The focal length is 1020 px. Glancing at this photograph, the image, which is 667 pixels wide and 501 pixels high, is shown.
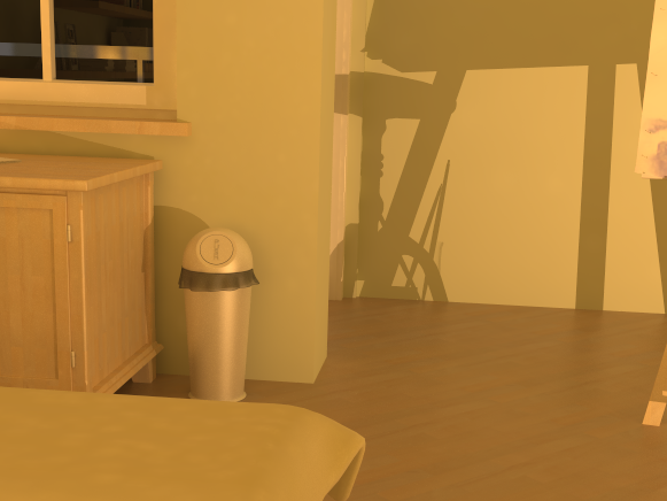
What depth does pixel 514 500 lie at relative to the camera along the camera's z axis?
2462 mm

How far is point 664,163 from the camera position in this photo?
3014mm

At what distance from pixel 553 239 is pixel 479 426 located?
5.85 ft

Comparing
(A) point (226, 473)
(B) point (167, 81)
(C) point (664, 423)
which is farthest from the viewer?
(B) point (167, 81)

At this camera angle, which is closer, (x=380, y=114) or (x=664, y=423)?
(x=664, y=423)

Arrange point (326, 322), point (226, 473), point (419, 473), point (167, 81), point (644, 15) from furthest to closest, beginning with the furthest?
point (644, 15), point (326, 322), point (167, 81), point (419, 473), point (226, 473)

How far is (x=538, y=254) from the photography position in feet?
15.1

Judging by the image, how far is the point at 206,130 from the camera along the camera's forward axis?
3277mm

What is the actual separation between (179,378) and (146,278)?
36 cm

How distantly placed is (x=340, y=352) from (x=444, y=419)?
2.63 ft

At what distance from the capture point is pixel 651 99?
3039 millimetres

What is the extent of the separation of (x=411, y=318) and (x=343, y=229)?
55cm

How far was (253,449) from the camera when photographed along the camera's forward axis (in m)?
1.57

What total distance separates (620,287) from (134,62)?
2.40m

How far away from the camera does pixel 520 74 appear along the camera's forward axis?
4.49 meters

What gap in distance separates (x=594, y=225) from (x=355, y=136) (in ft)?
3.74

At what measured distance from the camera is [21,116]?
130 inches

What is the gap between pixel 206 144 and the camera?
3.29 metres

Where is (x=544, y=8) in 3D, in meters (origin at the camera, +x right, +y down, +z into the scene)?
(0.91, -1.03, 4.43)

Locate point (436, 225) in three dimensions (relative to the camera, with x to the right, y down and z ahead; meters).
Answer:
(0.47, -0.11, 4.64)

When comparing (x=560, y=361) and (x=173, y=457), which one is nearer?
(x=173, y=457)

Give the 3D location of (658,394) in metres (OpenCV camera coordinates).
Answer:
(0.98, 0.44, 3.04)

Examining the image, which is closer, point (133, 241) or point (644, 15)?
point (133, 241)
